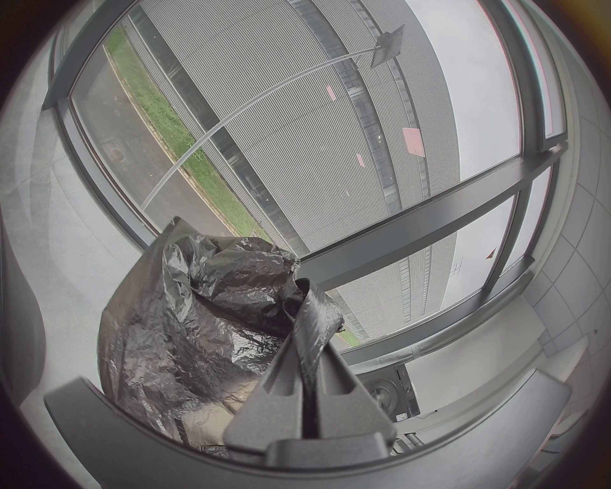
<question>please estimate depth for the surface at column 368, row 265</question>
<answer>about 58.1 cm</answer>
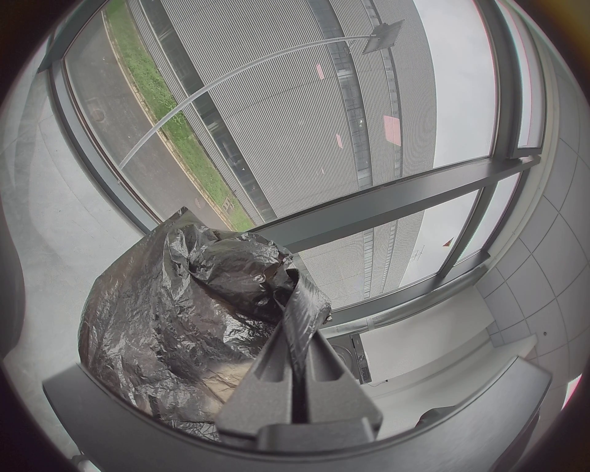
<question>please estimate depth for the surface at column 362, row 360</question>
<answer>about 139.2 cm</answer>
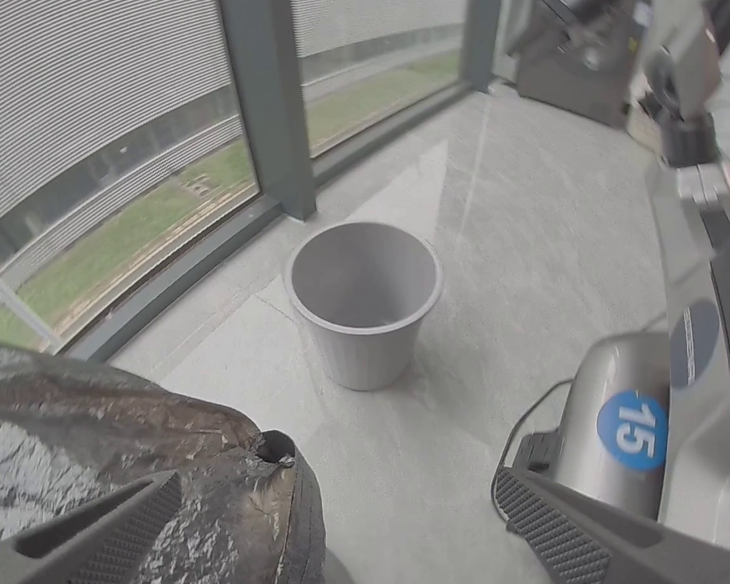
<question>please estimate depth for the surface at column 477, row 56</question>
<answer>about 147.5 cm</answer>
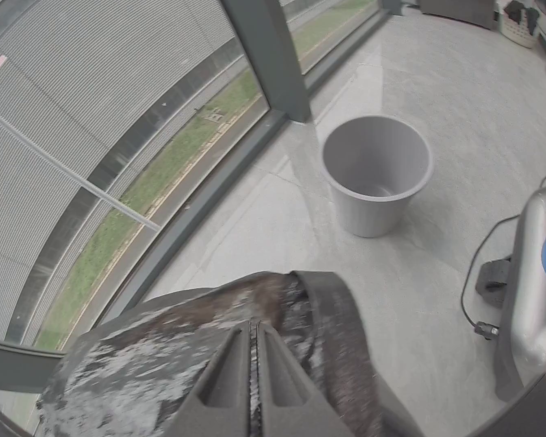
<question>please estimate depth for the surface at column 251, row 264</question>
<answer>about 61.8 cm</answer>
